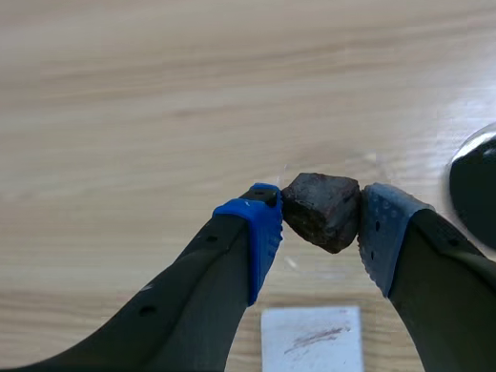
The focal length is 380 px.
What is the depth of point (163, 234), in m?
0.28
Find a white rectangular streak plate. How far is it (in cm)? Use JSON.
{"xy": [313, 344], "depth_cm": 22.7}
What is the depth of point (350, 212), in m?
0.14
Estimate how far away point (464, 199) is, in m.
0.24
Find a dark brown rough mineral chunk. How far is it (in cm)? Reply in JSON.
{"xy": [320, 204], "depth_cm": 13.1}
